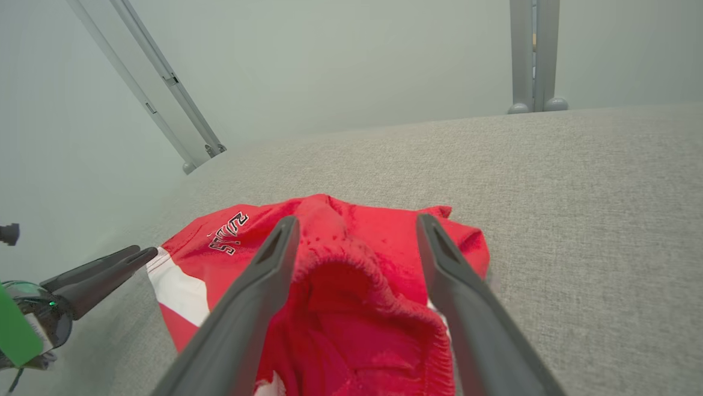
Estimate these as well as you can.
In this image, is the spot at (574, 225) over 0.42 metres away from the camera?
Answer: no
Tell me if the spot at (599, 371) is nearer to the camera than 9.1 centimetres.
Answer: no
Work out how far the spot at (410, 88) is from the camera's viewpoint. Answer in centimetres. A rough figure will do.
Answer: Around 67 centimetres.
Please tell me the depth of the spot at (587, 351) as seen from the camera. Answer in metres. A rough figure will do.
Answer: It's 0.14 metres away.
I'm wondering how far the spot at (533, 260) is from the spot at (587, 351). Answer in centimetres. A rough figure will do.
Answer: Estimated: 6 centimetres.
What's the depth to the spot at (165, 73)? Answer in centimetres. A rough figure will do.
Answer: About 96 centimetres from the camera.
